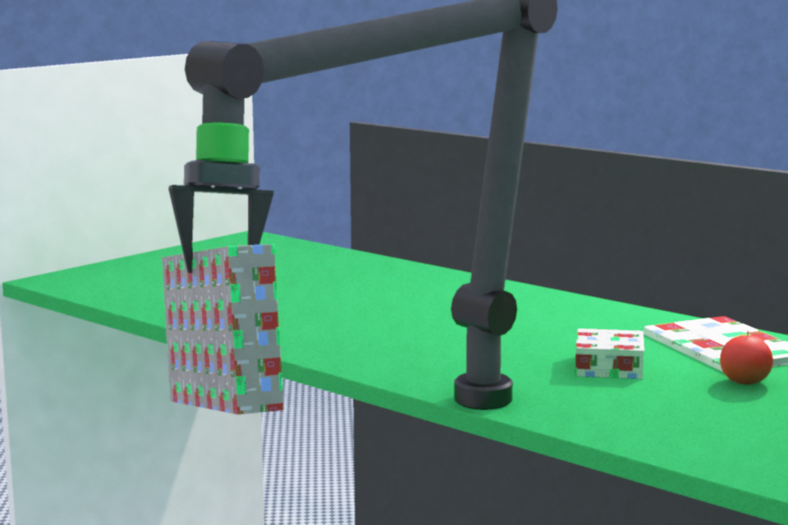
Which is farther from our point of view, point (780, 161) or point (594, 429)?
point (780, 161)

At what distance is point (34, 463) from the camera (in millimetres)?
2981

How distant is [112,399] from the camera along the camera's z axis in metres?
3.11

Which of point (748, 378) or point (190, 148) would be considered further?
point (190, 148)

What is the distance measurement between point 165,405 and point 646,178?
3.931 feet

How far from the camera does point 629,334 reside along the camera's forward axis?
229.1 centimetres

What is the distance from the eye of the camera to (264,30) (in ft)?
17.28

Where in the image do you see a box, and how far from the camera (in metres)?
(609, 353), 2.213 metres

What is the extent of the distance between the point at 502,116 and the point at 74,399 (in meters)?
1.40

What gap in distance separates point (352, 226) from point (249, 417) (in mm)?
566

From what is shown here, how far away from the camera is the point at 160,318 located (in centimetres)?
257.9

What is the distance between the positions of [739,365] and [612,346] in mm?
198

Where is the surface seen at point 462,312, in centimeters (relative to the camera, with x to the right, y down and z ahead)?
(10.1, 7.4, 206.9)

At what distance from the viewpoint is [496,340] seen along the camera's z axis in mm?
2074

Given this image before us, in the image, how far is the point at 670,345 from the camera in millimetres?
2387

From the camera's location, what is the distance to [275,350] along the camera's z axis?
5.205 ft

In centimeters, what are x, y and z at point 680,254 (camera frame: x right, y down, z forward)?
(60.6, -1.7, 298.5)

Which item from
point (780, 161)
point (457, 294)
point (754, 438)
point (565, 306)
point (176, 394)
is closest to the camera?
point (176, 394)
